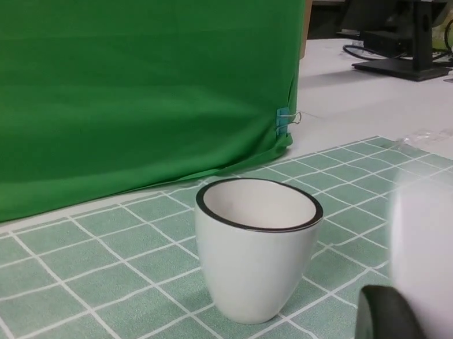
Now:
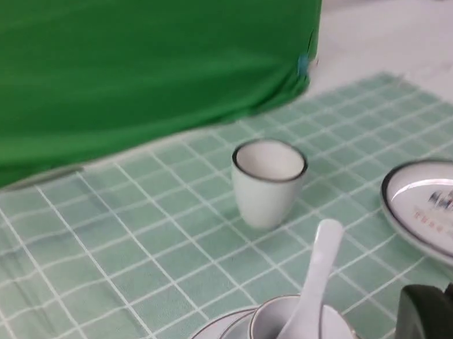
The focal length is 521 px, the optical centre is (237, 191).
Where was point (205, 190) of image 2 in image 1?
[154, 267]
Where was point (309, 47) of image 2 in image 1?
[289, 101]
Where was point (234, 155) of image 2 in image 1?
[200, 198]
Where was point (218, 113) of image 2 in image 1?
[173, 172]
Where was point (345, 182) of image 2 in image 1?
[365, 253]
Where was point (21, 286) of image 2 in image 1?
out of view
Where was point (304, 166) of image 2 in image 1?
[316, 211]
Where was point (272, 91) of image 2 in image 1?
[246, 149]
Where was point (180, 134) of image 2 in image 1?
[119, 196]
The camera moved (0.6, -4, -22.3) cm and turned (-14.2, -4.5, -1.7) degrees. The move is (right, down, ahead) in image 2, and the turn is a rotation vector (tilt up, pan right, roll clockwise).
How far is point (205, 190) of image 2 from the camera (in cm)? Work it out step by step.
Same point in image 1: (154, 267)
Lens distortion: small
Without the rotation = (154, 267) rotated by (14.2, 4.5, 1.7) degrees = (196, 135)
Shift in y = 135 - 190 = -55 px
Pixels from centre = 135 - 191 = -56 px
Depth = (focal length * move down - pixels from centre * move ahead) / shift = (521 * (-4) - (-56) * (-22.3)) / (-55) = (-2084 - 1248.8) / (-55) = -3332.8 / (-55) = 60.6 cm
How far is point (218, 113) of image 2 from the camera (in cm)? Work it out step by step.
Same point in image 1: (173, 172)
Lens distortion: small
Without the rotation = (173, 172) rotated by (14.2, 4.5, 1.7) degrees = (215, 38)
Shift in y = 38 - 113 = -75 px
Pixels from centre = 38 - 191 = -153 px
Depth = (focal length * move down - pixels from centre * move ahead) / shift = (521 * (-4) - (-153) * (-22.3)) / (-75) = (-2084 - 3411.9) / (-75) = -5495.9 / (-75) = 73.3 cm
